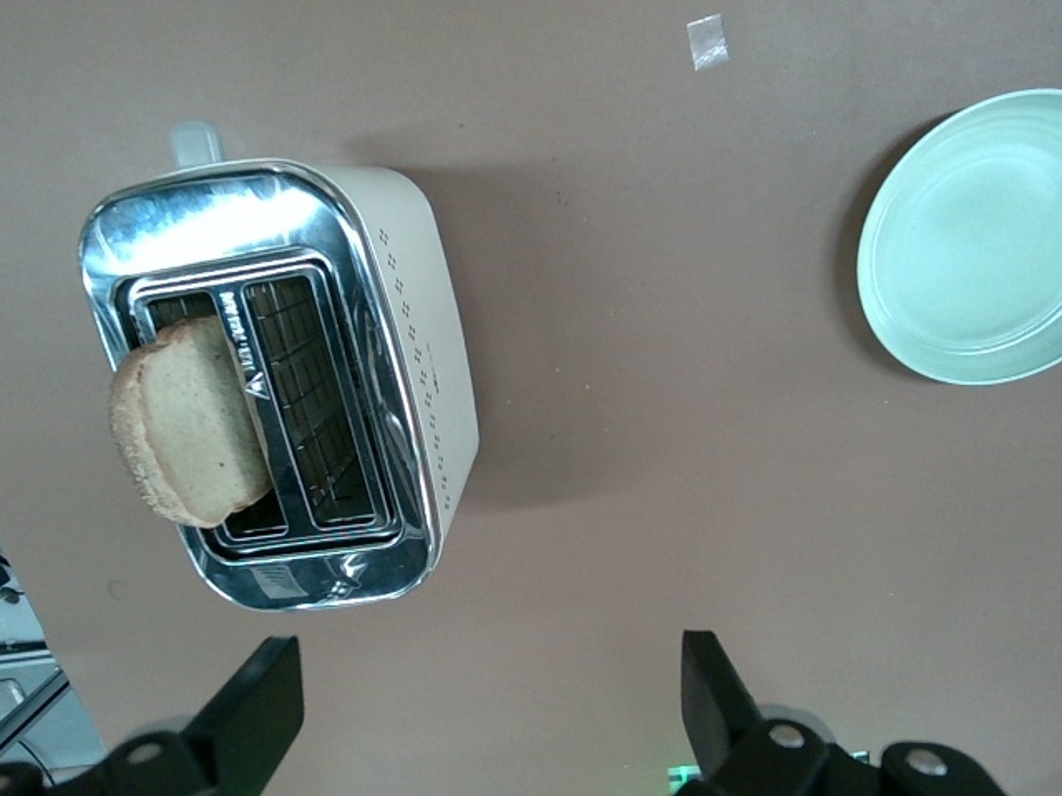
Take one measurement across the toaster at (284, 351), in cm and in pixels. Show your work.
True span: about 24.4 cm
Edges: (237, 161), (347, 604)
Span in the image = sqrt((347 - 237)^2 + (604 - 161)^2) = 456 px
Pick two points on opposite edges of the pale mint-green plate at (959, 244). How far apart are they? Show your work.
True span: about 19.0 cm
Edges: (959, 113), (959, 383)
Span in the image = 383 - 113 = 270 px
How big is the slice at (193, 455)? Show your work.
True span: about 9.7 cm
Edges: (156, 343), (217, 525)
Span in the image = sqrt((217 - 156)^2 + (525 - 343)^2) = 192 px
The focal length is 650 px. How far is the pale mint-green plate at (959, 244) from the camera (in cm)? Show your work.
Distance = focal length * true span / span in the image = 650 * 19.0 / 270 = 45.7 cm
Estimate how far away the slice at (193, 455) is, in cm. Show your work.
Distance = focal length * true span / span in the image = 650 * 9.7 / 192 = 32.8 cm
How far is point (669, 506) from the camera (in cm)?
55.0
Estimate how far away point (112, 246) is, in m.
0.313
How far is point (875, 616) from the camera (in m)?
0.576
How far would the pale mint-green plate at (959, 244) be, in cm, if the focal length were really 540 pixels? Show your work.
Distance = focal length * true span / span in the image = 540 * 19.0 / 270 = 38.0 cm
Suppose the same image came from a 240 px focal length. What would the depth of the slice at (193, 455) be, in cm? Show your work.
Distance = focal length * true span / span in the image = 240 * 9.7 / 192 = 12.1 cm
